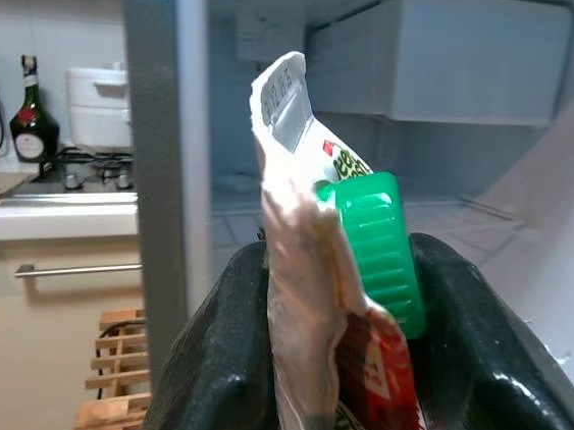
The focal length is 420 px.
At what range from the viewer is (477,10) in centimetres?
33.0

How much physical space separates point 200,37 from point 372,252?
15.4 centimetres

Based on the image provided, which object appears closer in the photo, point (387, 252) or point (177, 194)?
point (387, 252)

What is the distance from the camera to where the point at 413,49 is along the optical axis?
326mm

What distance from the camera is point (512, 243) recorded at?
1.449 feet

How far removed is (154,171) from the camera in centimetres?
19.3

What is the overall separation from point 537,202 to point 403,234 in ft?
1.361

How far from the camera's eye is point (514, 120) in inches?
14.66

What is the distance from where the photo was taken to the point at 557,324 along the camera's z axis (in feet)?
1.305

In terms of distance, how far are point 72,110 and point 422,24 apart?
0.787 meters

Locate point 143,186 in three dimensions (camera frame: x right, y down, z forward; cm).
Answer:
(-6.6, -1.3, 19.3)

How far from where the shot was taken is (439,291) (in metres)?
0.065

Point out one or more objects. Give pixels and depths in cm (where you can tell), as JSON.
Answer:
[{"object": "green screw cap", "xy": [377, 251], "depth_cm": 6.6}, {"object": "soft printed pouch", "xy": [310, 301]}]

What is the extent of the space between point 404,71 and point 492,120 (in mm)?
103

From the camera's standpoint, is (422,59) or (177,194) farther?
(422,59)

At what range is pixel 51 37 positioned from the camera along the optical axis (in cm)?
95.6

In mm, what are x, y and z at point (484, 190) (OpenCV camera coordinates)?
(228, -29, 471)

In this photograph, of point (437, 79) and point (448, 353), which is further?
point (437, 79)
